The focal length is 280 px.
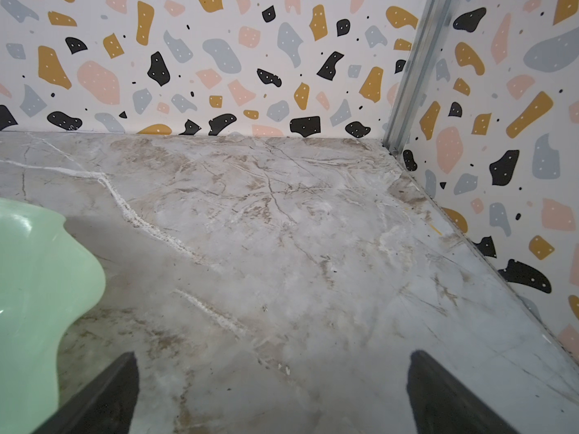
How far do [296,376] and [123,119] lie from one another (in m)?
0.449

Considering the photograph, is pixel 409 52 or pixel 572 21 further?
pixel 409 52

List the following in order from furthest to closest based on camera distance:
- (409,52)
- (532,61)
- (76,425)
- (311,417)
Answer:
(409,52) → (532,61) → (311,417) → (76,425)

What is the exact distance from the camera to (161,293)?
0.218 m

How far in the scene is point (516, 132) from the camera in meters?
0.328

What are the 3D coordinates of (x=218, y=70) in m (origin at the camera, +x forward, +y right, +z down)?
(0.417, -0.112, -0.214)

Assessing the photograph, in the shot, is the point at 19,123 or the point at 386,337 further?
the point at 19,123

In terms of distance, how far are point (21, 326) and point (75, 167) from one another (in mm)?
213

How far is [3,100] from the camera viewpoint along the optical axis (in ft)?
1.269

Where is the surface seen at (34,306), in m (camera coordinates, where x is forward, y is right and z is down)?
(0.181, -0.175, 0.057)

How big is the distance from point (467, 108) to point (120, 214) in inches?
17.85

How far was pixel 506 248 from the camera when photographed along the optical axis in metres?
0.341

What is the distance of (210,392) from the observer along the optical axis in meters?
0.173

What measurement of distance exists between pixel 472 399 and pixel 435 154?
1.433 ft

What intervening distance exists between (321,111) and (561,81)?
0.972 ft

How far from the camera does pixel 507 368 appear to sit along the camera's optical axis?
0.694ft

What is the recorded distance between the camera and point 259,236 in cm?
27.9

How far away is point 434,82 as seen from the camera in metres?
0.440

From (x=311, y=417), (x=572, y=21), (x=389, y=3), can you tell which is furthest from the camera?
(x=389, y=3)

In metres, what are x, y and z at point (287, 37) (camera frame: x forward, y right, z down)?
(0.407, -0.005, -0.253)

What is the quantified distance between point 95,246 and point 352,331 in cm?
23.3

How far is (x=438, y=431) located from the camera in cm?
8.5
